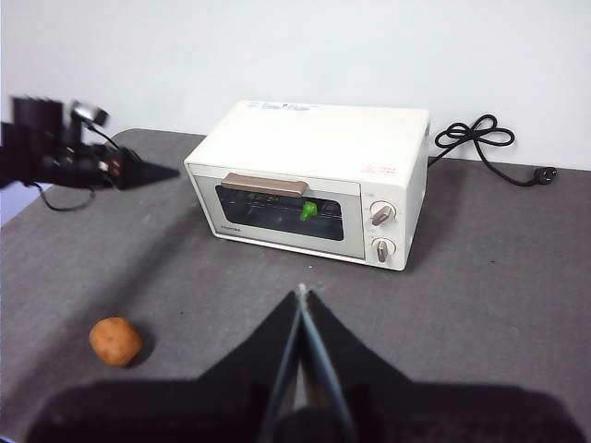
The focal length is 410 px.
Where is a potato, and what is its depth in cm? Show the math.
Location: (115, 339)
Opposite edges: (97, 322), (133, 358)
Size in the image = √((133 − 97)² + (358 − 322)²) = 51 px
True size ≈ 8.0 cm
Depth = focal length × true size ÷ size in the image = 410 × 8.0 ÷ 51 = 64.3 cm
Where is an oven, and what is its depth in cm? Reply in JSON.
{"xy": [315, 174], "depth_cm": 60.0}
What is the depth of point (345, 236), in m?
0.67
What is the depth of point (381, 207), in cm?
59.2
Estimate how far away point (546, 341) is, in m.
0.58
